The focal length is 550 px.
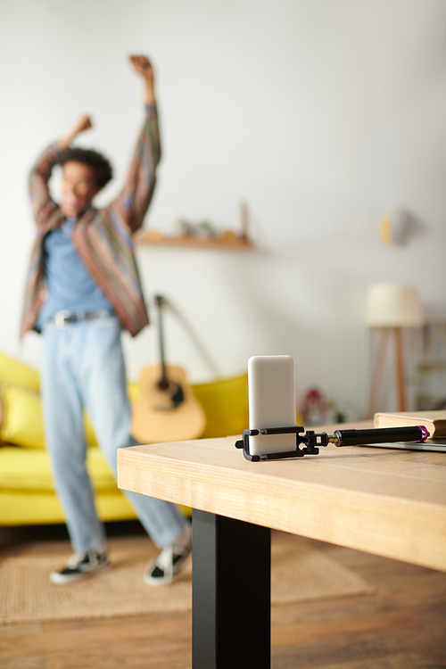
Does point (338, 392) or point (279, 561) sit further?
point (338, 392)

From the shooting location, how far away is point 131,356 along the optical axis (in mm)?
2863

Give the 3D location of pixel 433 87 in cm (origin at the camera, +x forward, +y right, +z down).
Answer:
(356, 136, -160)

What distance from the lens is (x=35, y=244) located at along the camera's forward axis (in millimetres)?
2127

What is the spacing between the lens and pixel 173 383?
2418mm

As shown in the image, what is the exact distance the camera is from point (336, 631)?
4.44ft

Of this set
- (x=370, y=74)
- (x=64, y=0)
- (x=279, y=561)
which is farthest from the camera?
(x=370, y=74)

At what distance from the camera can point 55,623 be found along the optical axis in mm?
1426

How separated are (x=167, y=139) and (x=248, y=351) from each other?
4.07 feet

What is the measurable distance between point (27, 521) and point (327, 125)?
2.72 meters

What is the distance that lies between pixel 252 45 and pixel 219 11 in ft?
0.82

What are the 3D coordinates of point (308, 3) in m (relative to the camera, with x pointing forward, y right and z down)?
(3.18, 0.49, -1.92)

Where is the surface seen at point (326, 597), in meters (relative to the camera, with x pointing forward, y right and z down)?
(1.57, 0.29, 0.75)

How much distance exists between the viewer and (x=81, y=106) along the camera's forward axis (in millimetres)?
2836

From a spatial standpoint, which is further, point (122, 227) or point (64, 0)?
point (64, 0)

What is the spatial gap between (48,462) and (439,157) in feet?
10.2

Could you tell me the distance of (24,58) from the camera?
277 cm

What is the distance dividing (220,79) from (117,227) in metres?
1.44

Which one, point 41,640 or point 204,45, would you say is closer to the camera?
point 41,640

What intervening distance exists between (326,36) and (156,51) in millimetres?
1048

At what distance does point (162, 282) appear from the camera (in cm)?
292

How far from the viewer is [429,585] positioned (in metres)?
1.66

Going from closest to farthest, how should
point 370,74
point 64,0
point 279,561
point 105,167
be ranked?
1. point 279,561
2. point 105,167
3. point 64,0
4. point 370,74
